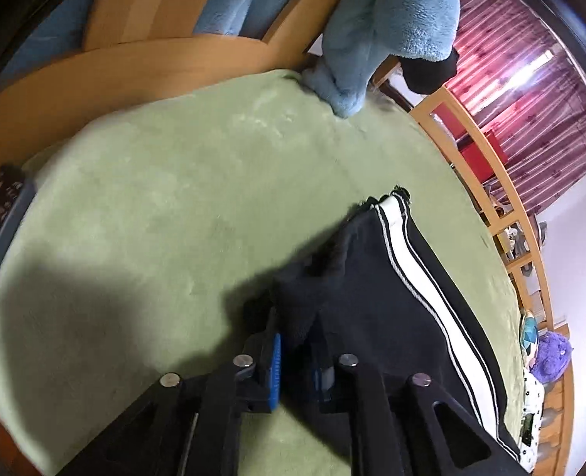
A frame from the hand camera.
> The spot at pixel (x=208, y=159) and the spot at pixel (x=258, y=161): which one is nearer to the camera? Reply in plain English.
Of the two, the spot at pixel (x=208, y=159) and the spot at pixel (x=258, y=161), the one nearest the camera is the spot at pixel (x=208, y=159).
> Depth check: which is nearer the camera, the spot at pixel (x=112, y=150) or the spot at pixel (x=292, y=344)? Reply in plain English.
When the spot at pixel (x=112, y=150) and the spot at pixel (x=292, y=344) are compared by distance to the camera, the closer is the spot at pixel (x=292, y=344).
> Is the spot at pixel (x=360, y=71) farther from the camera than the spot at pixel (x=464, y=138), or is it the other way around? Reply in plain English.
Between the spot at pixel (x=464, y=138) and the spot at pixel (x=360, y=71), the one that lies farther from the camera is the spot at pixel (x=464, y=138).
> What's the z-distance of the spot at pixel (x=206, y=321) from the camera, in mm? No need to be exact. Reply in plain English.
The range from the camera to the spot at pixel (x=206, y=321) is 111 mm.
